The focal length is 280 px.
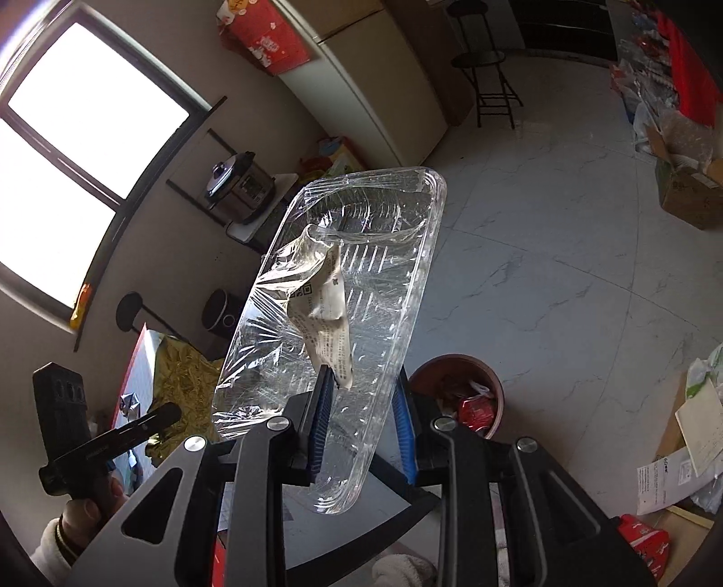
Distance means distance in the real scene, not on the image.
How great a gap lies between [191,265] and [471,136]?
1729mm

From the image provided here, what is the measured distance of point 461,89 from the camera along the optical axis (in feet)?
4.13

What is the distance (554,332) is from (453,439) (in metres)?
0.90

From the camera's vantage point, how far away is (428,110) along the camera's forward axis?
1221 mm

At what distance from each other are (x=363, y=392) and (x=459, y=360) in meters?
0.58

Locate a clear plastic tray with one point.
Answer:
(343, 316)

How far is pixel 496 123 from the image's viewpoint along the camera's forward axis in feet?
4.06

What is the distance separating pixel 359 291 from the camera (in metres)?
0.14

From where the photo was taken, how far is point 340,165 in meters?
1.33

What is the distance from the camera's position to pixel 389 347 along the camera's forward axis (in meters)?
0.12

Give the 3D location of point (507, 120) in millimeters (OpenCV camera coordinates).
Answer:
(861, -1052, 1204)

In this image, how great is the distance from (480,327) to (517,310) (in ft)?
0.47

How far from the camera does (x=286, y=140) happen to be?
139.4 centimetres

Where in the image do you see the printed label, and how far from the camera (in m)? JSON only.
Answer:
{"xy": [329, 342], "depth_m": 0.109}

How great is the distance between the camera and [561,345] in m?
0.70

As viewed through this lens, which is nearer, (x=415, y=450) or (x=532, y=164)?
(x=415, y=450)

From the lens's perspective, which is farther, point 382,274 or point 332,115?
point 332,115

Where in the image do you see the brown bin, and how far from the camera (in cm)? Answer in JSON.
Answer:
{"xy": [457, 398], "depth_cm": 70.3}

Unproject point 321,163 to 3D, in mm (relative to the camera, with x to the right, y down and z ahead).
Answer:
(-208, -749, 1388)

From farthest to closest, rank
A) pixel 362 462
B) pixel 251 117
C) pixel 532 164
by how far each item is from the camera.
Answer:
pixel 251 117 → pixel 532 164 → pixel 362 462
